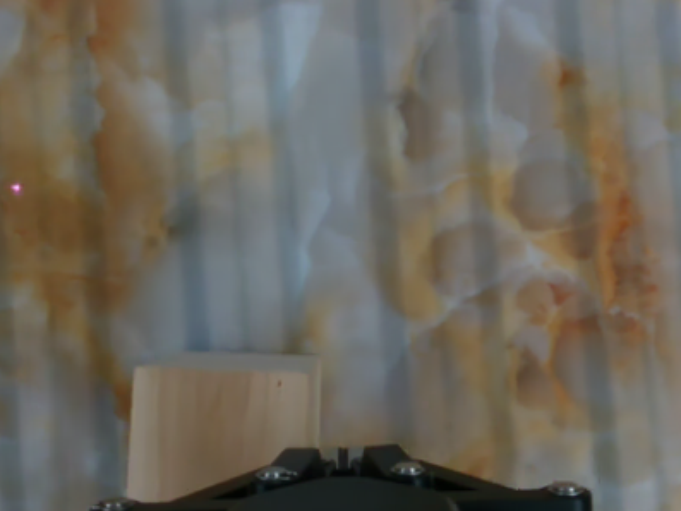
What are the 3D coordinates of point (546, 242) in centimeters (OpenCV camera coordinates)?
(8.4, -0.5, 31.5)

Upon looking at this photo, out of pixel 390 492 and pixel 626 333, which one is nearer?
pixel 390 492

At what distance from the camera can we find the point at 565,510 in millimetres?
127

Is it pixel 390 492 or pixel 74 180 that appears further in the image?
pixel 74 180

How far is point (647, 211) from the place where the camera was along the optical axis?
1.029 ft

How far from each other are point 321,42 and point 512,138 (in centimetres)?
8.8

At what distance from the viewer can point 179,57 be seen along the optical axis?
1.061 feet

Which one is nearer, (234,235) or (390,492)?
(390,492)

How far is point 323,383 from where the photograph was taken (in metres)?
0.316

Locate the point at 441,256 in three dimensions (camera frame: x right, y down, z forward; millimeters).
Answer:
(41, 0, 316)

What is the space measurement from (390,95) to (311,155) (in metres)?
0.041

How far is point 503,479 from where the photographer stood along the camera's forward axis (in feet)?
1.023

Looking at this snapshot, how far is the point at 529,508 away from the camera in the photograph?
0.127 meters

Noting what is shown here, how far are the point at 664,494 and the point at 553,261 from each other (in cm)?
10.3

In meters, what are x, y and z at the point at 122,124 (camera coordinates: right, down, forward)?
(-0.090, -0.054, 0.323)

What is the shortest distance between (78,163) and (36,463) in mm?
125

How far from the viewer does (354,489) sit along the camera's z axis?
0.127m

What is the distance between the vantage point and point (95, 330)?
32.1 centimetres

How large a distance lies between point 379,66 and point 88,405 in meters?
0.184

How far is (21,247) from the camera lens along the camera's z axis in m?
0.323

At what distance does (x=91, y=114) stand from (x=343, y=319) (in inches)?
5.32
